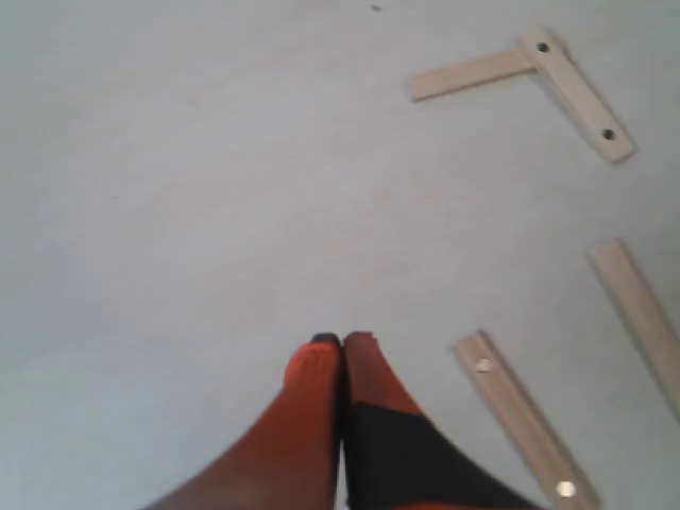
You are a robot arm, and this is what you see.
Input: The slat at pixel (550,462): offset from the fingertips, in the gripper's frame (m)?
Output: Shift 0.113 metres to the right, 0.144 metres down and 0.122 metres forward.
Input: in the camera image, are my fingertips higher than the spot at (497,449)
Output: Yes.
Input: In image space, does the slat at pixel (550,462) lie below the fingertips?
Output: Yes.
